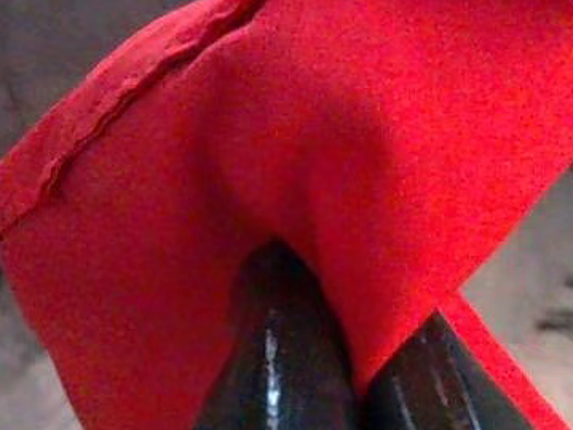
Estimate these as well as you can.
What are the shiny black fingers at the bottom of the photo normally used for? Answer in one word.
Gripping
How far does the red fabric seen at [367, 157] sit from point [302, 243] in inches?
0.6 inches
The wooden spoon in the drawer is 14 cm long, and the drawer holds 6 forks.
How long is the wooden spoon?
14 cm
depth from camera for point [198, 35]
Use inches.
3.5 inches
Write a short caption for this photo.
Gripper with red fabric
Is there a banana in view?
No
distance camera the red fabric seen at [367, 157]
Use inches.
2.6 inches
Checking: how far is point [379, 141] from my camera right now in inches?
2.5 inches
